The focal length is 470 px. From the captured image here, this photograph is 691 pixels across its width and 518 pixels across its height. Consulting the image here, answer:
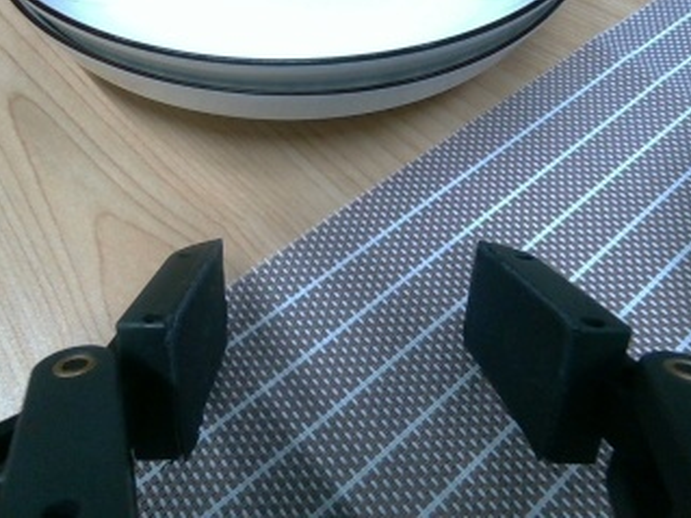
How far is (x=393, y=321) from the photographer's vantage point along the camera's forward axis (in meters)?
0.110

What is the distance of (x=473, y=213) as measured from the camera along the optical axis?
0.128m

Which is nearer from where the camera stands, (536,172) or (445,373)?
(445,373)

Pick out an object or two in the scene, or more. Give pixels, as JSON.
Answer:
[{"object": "flat plate", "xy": [276, 53]}]

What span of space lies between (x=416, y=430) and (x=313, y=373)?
0.96 inches

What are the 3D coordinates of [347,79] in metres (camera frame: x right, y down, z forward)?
(0.000, -0.039, 0.101)

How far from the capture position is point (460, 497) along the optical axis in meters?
0.093

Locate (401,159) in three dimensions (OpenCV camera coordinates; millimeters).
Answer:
(16, -28, 136)

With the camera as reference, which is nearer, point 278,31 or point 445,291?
point 445,291

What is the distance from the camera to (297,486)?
0.091 m

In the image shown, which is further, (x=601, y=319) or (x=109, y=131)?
(x=109, y=131)

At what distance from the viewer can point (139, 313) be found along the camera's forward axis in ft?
0.213

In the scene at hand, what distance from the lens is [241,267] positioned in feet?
0.376

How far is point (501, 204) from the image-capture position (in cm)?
13.0

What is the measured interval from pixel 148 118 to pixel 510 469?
5.17 inches

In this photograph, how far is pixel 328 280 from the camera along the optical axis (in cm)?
11.4

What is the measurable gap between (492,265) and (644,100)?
0.354 ft

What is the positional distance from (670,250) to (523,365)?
75 mm
